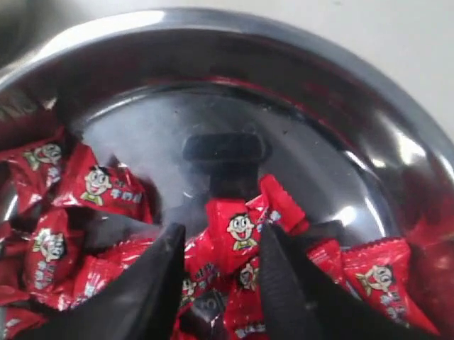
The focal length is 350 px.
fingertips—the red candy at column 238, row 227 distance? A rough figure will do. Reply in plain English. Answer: I estimate 0.03 m.
